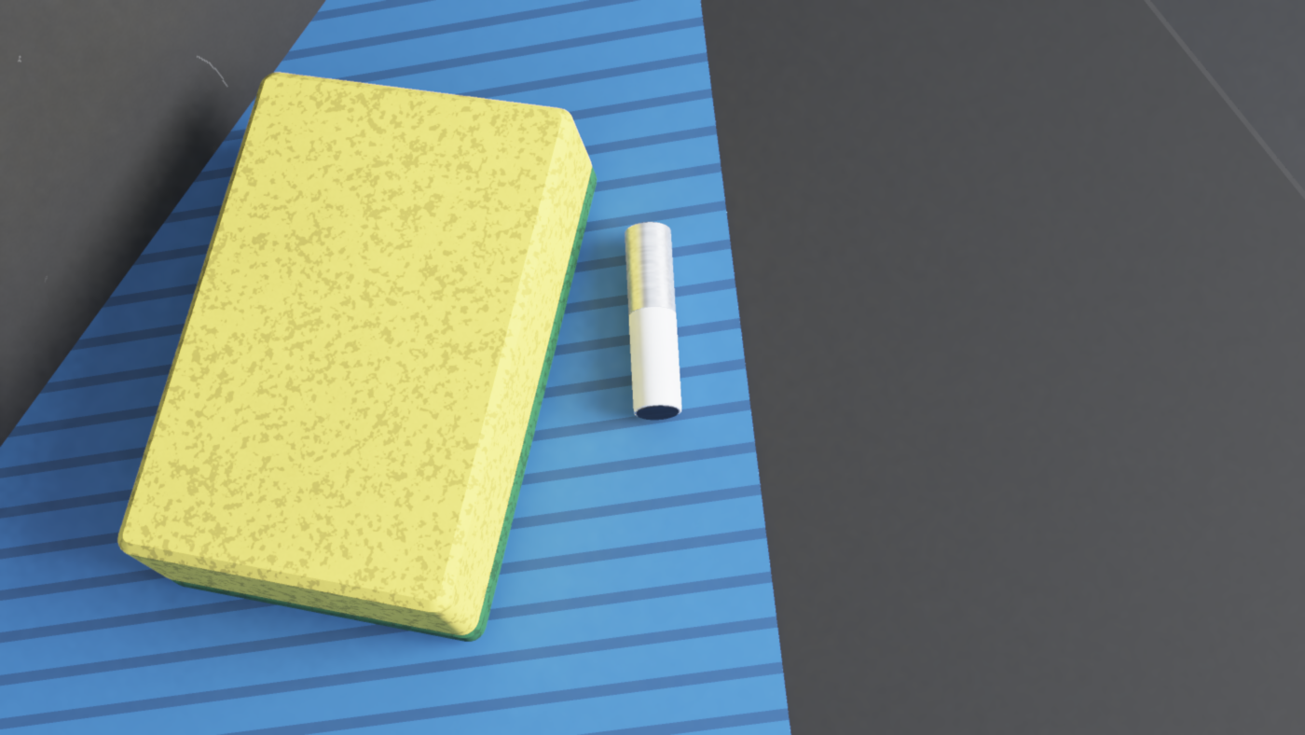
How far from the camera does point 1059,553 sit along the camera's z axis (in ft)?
1.299

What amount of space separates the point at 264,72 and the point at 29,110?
79 millimetres

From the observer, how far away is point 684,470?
0.415 metres

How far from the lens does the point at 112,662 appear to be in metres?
0.420

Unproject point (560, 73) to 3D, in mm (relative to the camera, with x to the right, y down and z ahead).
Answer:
(-22, -71, 454)

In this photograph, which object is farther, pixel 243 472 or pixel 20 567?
pixel 20 567

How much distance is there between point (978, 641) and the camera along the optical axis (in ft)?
1.287

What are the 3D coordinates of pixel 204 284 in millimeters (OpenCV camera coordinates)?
(-98, -18, 412)

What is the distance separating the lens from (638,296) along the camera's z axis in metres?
0.420

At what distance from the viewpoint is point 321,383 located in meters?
0.400

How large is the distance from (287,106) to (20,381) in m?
0.090

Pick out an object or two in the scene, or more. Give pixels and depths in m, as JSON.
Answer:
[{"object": "battery", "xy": [652, 321], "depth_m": 0.416}]

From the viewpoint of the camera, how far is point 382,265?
40.7cm

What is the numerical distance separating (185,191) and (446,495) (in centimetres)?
12.2

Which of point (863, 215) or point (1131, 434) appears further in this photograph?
point (863, 215)

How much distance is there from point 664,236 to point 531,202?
35 mm

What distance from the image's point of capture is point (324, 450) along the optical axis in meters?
0.394
